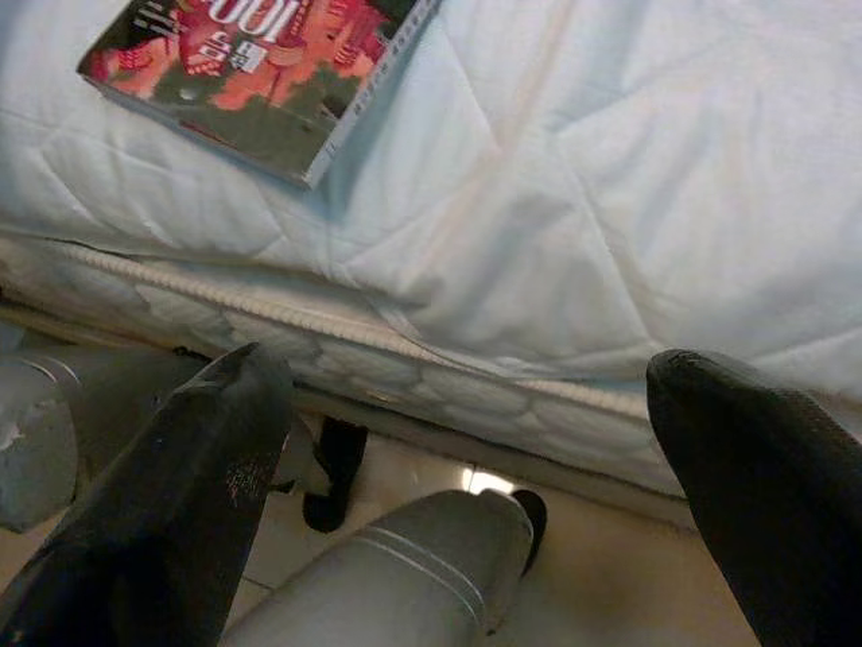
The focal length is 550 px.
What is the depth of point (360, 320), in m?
0.29
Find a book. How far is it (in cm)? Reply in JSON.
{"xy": [271, 80], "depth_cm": 23.1}
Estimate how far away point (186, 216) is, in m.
0.26
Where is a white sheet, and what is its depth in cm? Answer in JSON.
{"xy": [590, 185], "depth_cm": 20.3}
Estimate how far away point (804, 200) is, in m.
0.18
